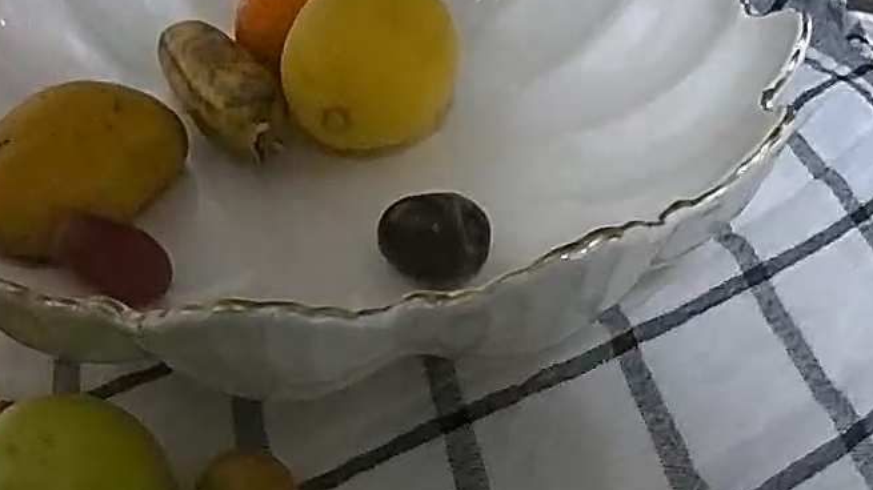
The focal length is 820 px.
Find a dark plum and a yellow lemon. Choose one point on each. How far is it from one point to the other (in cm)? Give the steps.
Dark plum: pixel (433, 239), depth ≈ 20.9 cm
Yellow lemon: pixel (369, 59), depth ≈ 23.3 cm
Gap in the image plane ≈ 6.0 cm
Depth gap = 23.3 − 20.9 = 2.4 cm
Distance = √(gap in the image plane² + depth gap²) = √(6.0² + 2.4²) = 6.5 cm
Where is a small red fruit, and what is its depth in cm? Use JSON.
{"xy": [116, 254], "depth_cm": 19.9}
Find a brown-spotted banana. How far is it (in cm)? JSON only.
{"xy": [220, 85], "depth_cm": 24.5}
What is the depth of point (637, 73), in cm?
27.4
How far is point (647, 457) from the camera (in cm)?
19.7
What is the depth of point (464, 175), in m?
0.259
